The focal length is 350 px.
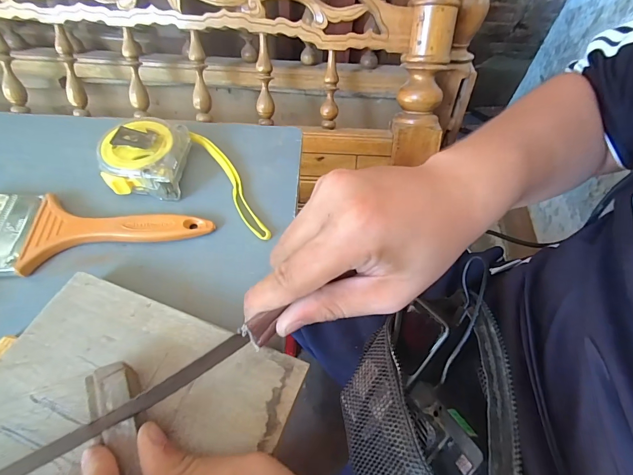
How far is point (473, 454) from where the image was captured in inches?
9.61

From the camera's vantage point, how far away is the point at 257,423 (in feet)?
0.595

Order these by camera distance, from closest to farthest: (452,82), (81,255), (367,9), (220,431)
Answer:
1. (220,431)
2. (81,255)
3. (367,9)
4. (452,82)

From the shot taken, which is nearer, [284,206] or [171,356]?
[171,356]

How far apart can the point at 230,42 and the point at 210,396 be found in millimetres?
644

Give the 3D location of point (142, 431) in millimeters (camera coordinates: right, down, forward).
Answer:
(-81, 90, 162)

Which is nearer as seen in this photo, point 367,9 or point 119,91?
point 367,9

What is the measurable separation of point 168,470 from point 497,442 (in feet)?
0.655

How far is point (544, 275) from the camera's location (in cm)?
30.6

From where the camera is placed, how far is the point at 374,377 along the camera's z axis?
316 mm

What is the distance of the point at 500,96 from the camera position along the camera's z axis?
127.1 cm

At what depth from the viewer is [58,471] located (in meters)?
0.167

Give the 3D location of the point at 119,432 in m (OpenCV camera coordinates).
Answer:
(-0.092, 0.091, 0.162)

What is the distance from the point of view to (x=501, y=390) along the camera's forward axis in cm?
24.0

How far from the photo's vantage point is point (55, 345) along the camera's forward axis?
19.9 cm

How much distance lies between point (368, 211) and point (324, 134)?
0.463 m

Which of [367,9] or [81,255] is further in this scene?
[367,9]

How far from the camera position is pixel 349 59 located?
658 mm

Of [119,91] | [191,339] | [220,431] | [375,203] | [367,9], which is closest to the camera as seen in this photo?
[375,203]

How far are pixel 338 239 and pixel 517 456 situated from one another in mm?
195

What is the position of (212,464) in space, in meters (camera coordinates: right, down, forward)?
(-0.046, 0.101, 0.155)

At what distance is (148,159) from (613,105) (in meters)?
0.363

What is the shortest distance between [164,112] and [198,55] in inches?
9.29
